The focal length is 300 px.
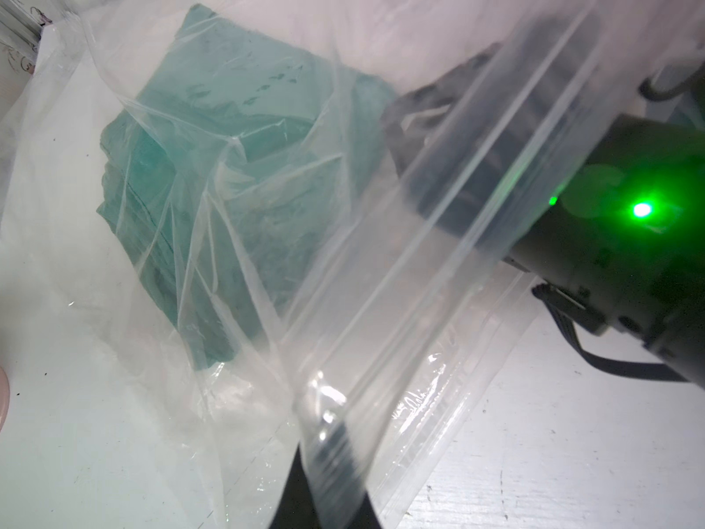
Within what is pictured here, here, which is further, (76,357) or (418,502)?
(76,357)

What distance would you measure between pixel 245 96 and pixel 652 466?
401 mm

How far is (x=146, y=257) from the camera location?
0.28m

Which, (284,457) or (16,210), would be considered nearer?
(284,457)

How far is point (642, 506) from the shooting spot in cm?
19.9

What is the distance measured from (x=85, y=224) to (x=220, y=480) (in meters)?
0.31

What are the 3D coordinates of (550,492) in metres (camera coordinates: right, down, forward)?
(0.127, 0.139, 0.207)

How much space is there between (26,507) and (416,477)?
37.8 cm

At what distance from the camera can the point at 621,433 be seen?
208 millimetres

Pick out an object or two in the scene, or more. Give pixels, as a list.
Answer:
- bag (435, 366)
- green lamp (641, 210)

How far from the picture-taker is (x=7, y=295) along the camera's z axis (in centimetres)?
32.2

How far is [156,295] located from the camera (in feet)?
0.90

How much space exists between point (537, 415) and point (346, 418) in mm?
131

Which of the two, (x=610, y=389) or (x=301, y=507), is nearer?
(x=301, y=507)

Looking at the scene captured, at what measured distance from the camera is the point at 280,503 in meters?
0.06

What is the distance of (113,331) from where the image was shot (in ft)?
0.93

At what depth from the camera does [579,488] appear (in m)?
0.20

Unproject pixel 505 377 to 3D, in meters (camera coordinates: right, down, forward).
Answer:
(0.108, 0.076, 0.223)
